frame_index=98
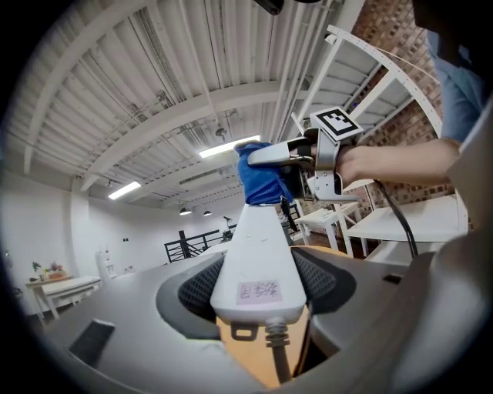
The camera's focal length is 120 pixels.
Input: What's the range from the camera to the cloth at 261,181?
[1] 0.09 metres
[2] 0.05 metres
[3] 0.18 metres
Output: 3
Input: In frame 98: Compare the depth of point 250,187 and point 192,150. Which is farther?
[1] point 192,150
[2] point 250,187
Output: 1
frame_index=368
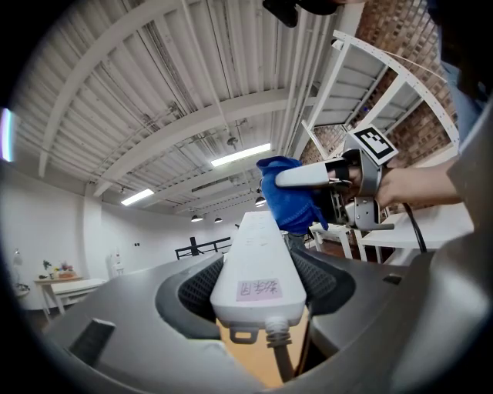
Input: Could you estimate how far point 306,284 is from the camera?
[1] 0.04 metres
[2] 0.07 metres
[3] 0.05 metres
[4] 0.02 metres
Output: 2
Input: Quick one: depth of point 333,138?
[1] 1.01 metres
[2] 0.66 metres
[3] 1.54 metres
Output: 3
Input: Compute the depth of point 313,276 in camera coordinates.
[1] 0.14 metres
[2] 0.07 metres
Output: 2
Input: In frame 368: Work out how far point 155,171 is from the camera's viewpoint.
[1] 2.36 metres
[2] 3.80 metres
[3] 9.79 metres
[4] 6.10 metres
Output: 1
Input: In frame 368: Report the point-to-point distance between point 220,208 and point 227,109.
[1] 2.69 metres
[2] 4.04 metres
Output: 2
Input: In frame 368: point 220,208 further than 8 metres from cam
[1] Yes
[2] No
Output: 2
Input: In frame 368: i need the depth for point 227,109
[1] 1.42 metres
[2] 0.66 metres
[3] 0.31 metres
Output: 1
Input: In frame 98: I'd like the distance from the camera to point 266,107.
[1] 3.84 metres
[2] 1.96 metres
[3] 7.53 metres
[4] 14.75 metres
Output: 2
